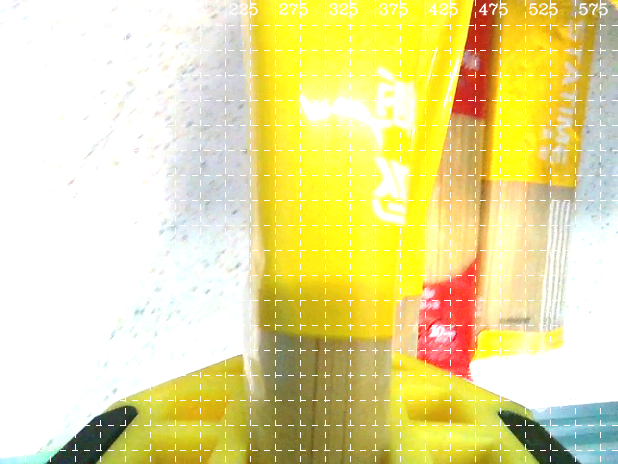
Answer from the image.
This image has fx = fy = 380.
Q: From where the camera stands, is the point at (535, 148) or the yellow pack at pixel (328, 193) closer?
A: The yellow pack at pixel (328, 193).
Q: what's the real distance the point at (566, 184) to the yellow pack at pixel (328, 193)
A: 11.3 inches.
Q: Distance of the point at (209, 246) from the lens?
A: 9.6 inches.
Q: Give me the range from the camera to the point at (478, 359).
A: 10.3 inches.
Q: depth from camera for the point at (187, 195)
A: 9.4 inches.
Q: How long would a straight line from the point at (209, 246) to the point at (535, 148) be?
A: 9.0 inches.
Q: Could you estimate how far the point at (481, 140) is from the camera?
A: 10.0 inches.
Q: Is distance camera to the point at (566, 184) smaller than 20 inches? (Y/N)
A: Y.
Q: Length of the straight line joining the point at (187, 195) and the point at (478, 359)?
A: 8.9 inches.
